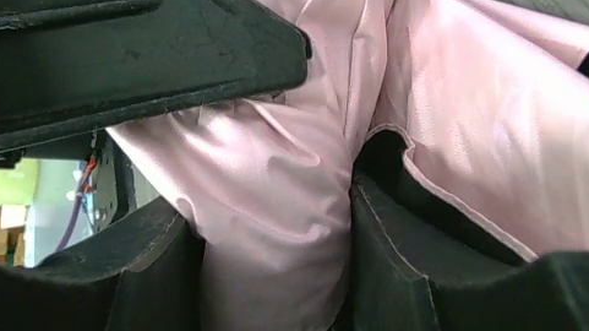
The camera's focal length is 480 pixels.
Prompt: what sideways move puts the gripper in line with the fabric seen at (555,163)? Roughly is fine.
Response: 6 centimeters right

